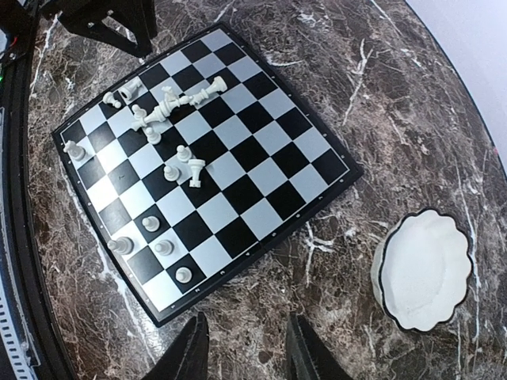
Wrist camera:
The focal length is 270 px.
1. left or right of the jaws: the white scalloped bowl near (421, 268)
The answer is right.
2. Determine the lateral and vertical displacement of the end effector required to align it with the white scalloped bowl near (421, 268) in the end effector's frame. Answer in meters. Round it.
The in-plane displacement from the gripper axis to the white scalloped bowl near (421, 268) amounts to 0.21 meters to the right and 0.12 meters down.
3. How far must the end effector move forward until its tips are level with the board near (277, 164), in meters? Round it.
Close to 0.21 meters.
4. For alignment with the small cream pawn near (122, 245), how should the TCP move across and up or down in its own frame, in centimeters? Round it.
The in-plane displacement from the gripper axis to the small cream pawn near (122, 245) amounts to 13 centimeters to the left and 7 centimeters down.
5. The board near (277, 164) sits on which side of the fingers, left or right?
Easy: right.
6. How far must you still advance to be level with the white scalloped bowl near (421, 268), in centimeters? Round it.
Estimated 15 centimeters.
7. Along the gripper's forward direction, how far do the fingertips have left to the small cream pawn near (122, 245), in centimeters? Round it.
14 centimeters.
